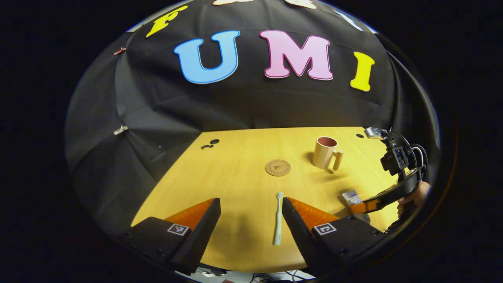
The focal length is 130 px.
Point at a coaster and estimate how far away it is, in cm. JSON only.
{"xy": [277, 167], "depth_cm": 41.9}
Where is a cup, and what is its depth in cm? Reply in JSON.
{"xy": [325, 152], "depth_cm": 34.6}
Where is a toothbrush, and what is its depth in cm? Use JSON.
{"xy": [278, 218], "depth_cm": 24.5}
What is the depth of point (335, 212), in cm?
22.3
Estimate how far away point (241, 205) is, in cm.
29.7
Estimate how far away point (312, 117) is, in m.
0.624
